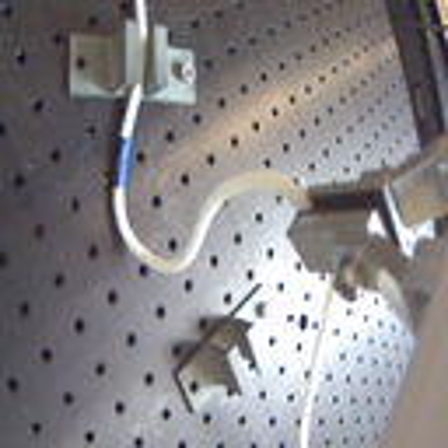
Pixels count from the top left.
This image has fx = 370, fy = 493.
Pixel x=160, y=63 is 27 mm above the table.
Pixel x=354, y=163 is 0 mm above the table.
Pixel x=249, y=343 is 27 mm above the table.
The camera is 222 mm above the table.
